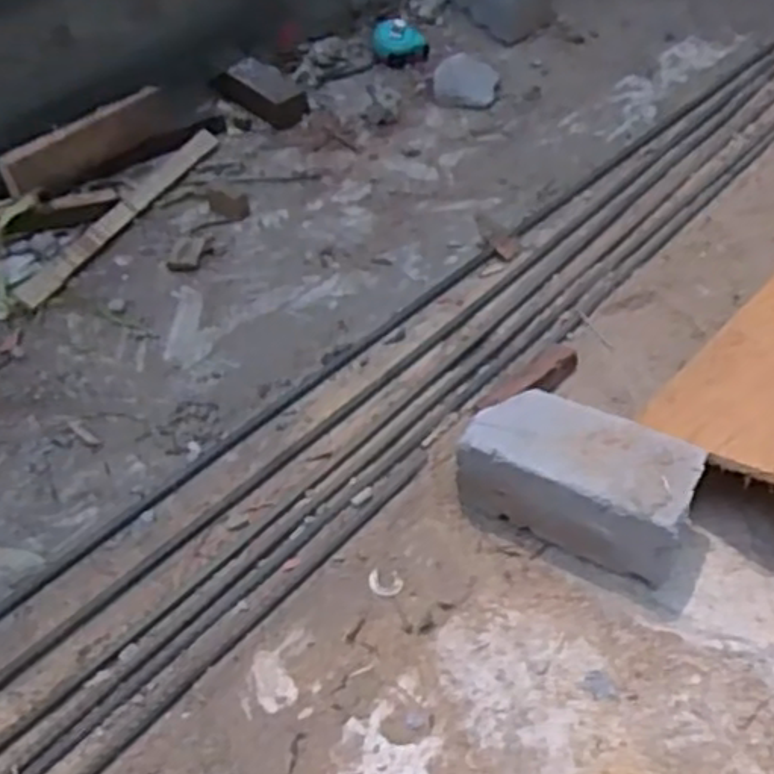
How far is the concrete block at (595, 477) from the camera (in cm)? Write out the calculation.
Endpoints: (460, 436), (685, 525)
Actual span ≈ 22.7 cm
Span in pixels = sqrt((685 - 460)^2 + (525 - 436)^2) = 242 px
Focal length ≈ 930 px
Depth = focal length * actual span / span in pixels = 930 * 22.7 / 242 = 87.2 cm
